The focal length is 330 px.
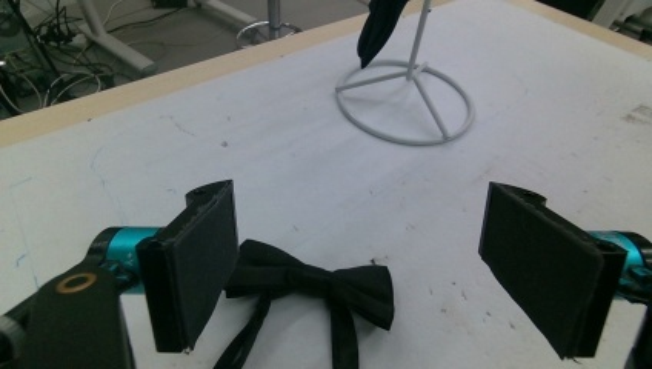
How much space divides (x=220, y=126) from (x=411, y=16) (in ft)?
1.076

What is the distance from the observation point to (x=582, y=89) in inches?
14.61

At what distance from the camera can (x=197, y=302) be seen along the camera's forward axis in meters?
0.073

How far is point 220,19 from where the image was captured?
1.771m

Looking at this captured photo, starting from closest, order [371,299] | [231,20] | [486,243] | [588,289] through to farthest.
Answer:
[588,289], [486,243], [371,299], [231,20]

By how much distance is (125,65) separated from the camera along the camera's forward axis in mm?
1411

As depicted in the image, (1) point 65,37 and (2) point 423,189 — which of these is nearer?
(2) point 423,189

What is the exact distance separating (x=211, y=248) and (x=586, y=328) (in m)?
0.082

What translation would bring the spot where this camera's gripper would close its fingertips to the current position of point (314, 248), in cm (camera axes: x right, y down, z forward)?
(-1.7, 3.5, 10.8)

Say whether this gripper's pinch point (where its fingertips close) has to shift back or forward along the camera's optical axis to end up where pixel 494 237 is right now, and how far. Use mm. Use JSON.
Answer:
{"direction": "back", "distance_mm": 20}

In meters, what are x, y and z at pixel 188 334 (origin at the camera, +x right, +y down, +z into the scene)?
(-0.029, 0.031, 0.069)

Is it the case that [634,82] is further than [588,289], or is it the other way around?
[634,82]

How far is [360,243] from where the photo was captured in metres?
0.226

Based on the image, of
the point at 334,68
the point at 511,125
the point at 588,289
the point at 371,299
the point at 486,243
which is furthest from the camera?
the point at 334,68

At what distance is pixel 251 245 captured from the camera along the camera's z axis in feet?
0.690

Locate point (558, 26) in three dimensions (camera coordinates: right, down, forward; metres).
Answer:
(0.334, -0.226, 0.474)

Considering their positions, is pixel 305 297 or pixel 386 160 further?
pixel 386 160

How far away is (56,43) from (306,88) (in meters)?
1.739

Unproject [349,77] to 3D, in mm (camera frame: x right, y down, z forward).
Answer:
(25, -113, 353)

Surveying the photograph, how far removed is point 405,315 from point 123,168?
0.228 meters

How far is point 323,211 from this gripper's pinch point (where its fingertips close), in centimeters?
12.9

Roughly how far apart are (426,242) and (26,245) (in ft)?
0.848

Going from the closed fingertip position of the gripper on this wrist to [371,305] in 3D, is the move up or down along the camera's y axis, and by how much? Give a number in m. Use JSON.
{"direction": "down", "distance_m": 0.058}

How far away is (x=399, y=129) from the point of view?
30.5 centimetres

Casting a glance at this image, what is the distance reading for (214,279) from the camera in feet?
0.266

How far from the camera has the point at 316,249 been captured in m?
0.221
